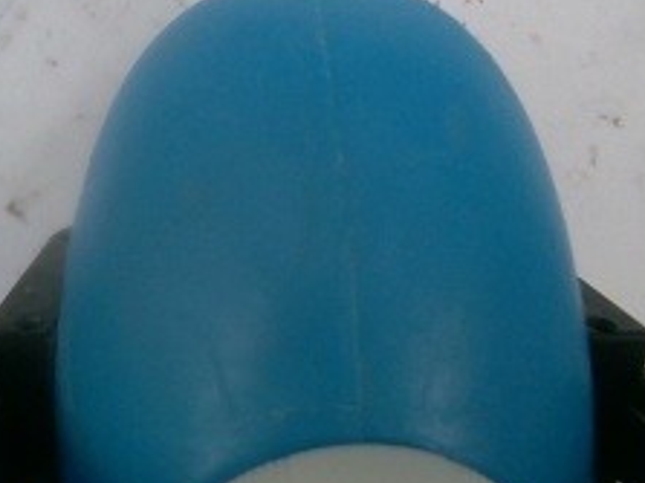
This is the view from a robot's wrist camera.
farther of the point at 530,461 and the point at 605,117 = the point at 605,117
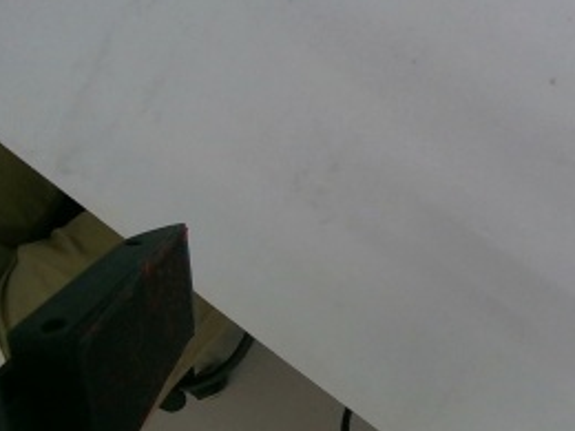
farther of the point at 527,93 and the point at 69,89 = the point at 69,89
